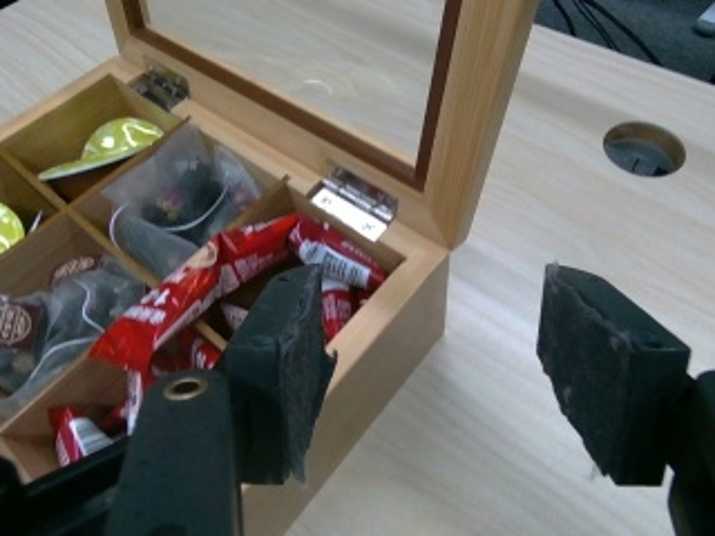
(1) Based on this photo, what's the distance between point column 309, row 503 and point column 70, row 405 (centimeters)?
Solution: 10.3 centimeters
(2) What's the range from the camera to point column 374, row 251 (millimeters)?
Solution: 197 millimeters
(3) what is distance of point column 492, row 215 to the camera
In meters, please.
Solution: 0.284 meters
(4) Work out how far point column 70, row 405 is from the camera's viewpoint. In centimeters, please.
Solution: 18.3 centimeters
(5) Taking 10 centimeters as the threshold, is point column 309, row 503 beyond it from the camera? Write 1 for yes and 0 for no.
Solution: 1
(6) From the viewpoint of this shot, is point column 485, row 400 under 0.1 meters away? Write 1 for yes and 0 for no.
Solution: 0
